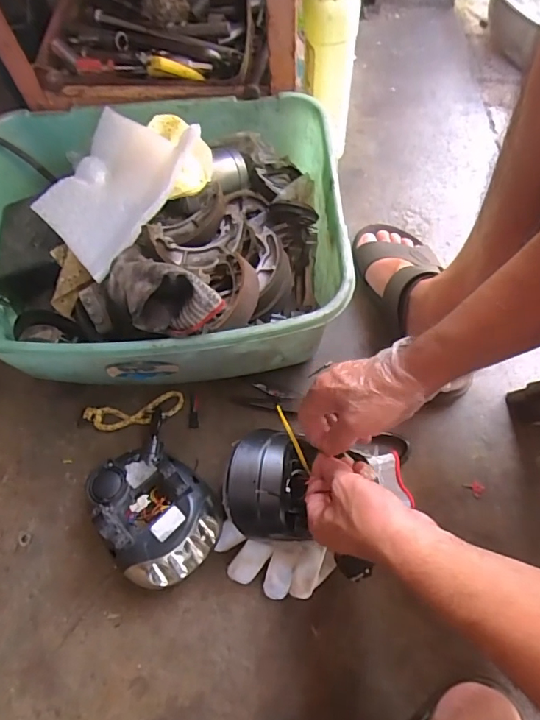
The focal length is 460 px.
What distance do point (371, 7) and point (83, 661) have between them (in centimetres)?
119.1

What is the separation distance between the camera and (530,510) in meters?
0.522

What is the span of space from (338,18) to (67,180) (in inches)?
14.95

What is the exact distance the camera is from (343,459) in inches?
17.44

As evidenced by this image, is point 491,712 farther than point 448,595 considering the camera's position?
Yes

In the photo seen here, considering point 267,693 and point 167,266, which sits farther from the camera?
point 267,693

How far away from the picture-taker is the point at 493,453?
553 millimetres

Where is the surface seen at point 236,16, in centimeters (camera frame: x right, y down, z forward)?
(-5.4, -55.7, 75.4)

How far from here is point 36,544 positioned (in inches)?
21.14

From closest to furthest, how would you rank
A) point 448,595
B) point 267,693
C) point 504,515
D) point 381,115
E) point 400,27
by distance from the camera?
point 448,595, point 267,693, point 504,515, point 381,115, point 400,27

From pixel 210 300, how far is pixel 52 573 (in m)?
0.362

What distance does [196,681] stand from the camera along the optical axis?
0.470m

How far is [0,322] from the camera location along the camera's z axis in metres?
0.576

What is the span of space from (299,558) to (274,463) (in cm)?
10.8

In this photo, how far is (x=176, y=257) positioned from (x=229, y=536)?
1.022 ft

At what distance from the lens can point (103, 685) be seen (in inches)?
18.64

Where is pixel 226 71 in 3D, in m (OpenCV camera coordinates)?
(-0.061, -0.410, 0.661)

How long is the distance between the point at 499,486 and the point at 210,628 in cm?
35.6

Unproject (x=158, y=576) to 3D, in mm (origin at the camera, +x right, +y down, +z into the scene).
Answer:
(-113, 219, 471)

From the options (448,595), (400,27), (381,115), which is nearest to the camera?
(448,595)

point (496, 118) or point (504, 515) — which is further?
point (496, 118)

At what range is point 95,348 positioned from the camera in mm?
448

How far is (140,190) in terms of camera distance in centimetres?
53.4
